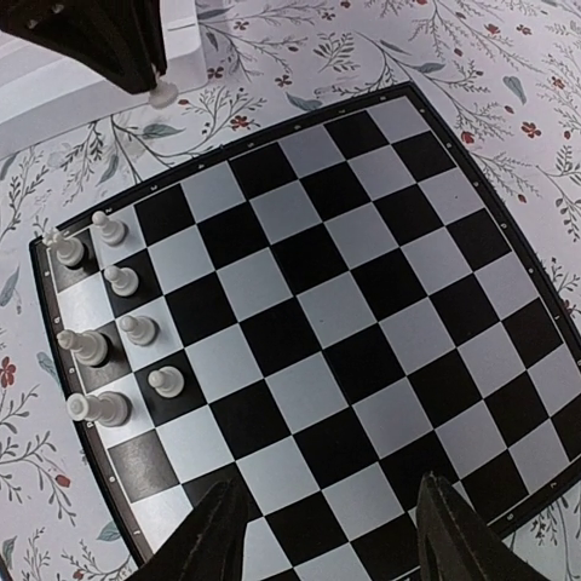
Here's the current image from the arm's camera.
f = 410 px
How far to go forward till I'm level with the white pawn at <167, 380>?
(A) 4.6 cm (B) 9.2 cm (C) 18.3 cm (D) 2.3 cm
B
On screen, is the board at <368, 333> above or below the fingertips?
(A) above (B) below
A
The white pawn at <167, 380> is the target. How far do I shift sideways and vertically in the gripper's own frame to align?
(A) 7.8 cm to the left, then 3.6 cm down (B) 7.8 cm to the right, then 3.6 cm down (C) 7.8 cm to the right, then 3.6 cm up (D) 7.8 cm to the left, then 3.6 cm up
A
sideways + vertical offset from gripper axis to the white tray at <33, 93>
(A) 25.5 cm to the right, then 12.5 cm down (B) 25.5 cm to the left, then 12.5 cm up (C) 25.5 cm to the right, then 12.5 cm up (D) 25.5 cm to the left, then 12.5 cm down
B
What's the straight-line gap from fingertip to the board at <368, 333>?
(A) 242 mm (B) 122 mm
B
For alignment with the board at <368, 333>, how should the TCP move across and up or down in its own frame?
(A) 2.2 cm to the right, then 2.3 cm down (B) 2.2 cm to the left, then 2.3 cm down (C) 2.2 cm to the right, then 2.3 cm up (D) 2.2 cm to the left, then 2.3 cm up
A
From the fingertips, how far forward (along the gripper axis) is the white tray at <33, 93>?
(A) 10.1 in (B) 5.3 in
A
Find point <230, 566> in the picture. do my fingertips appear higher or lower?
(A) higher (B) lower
A
